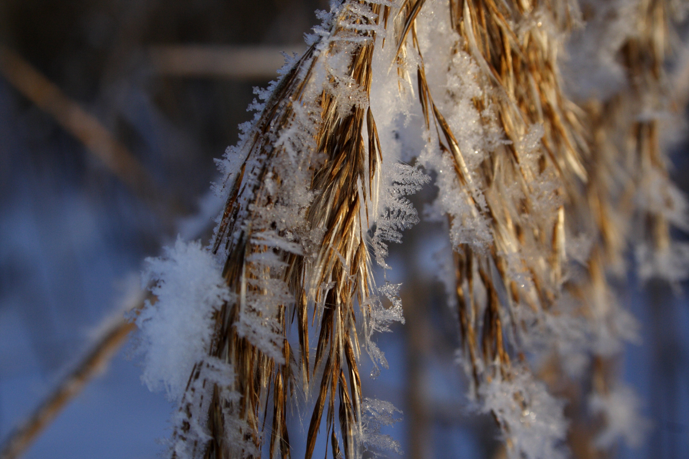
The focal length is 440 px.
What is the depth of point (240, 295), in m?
0.068
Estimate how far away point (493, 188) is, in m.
0.090
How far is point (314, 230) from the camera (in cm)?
7.2
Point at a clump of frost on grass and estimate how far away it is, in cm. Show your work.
Location: (179, 314)
Edges: (168, 395), (194, 242)
Apparent span = √((194 - 168)² + (395 - 242)²) = 155 px
Actual span ≈ 2.5 cm
Depth = focal length · actual span / apparent span = 440 · 2.5 / 155 = 7.1 cm
